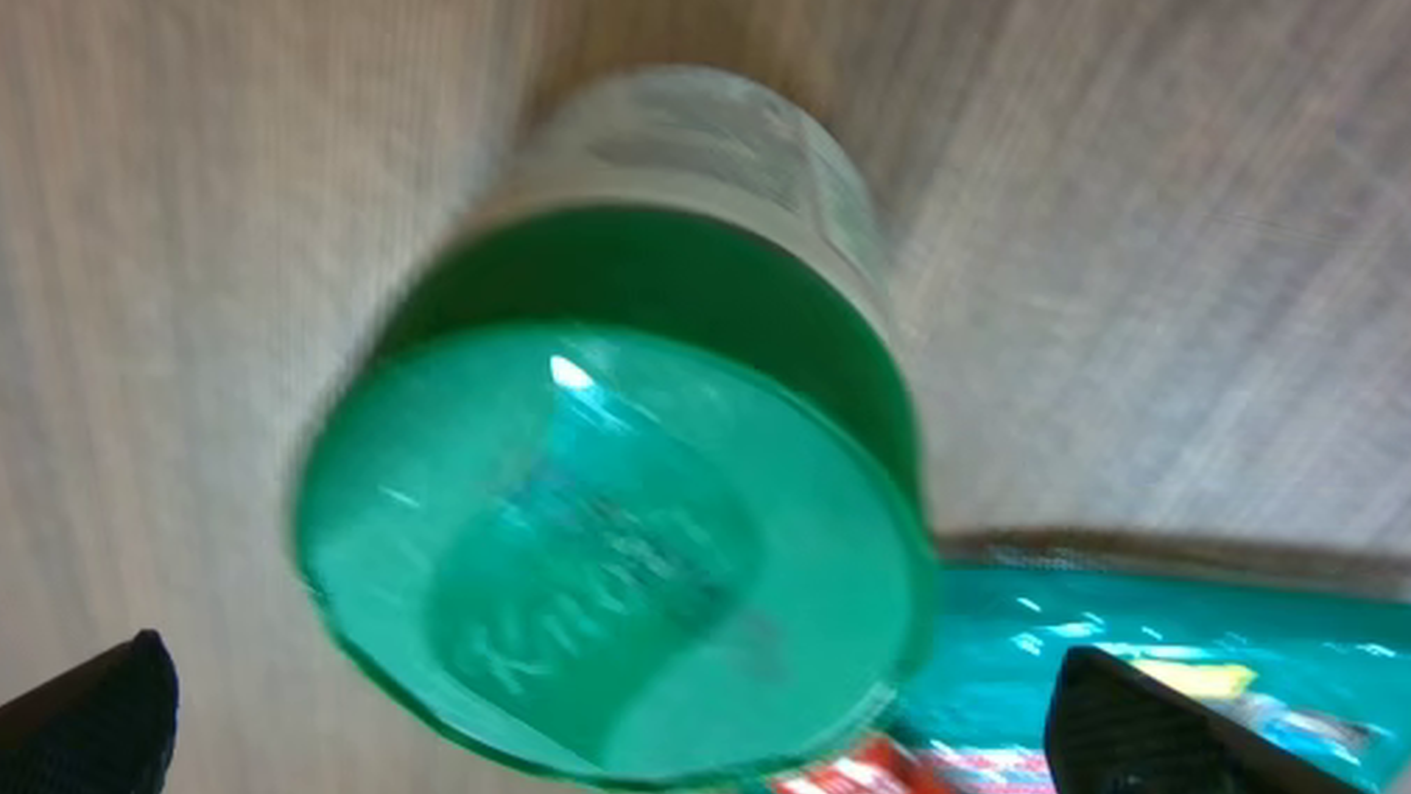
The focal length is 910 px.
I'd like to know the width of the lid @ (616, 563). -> 62 mm
